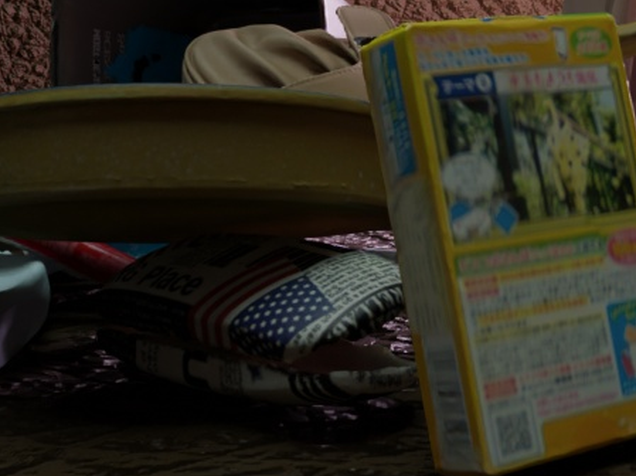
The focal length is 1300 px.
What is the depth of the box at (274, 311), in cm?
49.9
